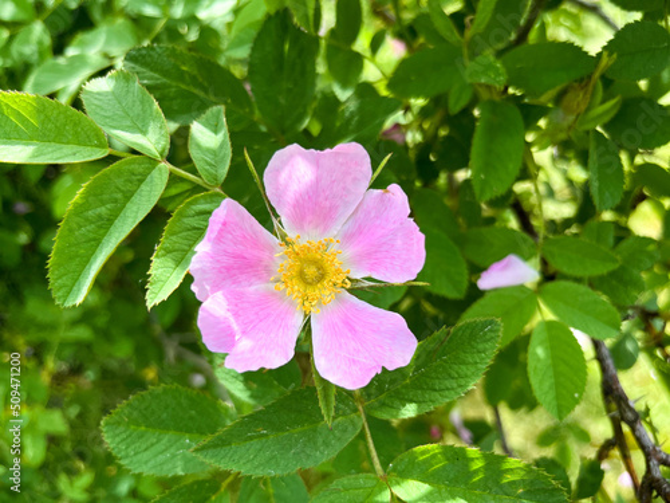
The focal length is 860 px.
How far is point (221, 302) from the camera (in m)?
0.166
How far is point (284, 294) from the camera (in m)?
0.183
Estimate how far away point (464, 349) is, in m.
0.171
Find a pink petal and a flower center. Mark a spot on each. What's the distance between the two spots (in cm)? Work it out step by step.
Pink petal: pixel (316, 187), depth ≈ 17.3 cm
Flower center: pixel (311, 272), depth ≈ 18.4 cm
Gap in the image plane ≈ 1.8 cm
Depth gap = 18.4 − 17.3 = 1.1 cm
Distance = √(gap in the image plane² + depth gap²) = √(1.8² + 1.1²) = 2.1 cm
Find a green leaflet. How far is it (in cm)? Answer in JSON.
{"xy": [283, 436], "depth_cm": 16.8}
